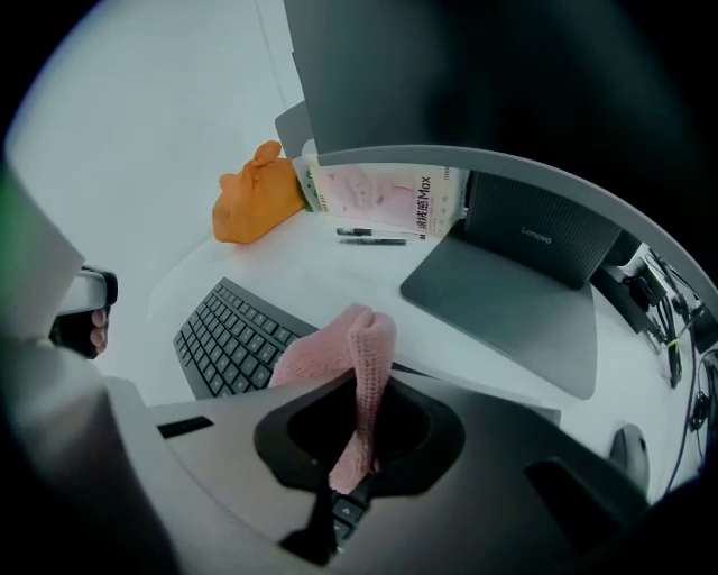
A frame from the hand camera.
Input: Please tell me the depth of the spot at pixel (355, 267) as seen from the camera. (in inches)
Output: 8.7 inches
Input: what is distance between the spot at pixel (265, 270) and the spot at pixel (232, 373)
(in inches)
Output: 7.0 inches
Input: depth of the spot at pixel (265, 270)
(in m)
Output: 0.260 metres
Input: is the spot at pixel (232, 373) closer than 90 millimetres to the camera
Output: Nope
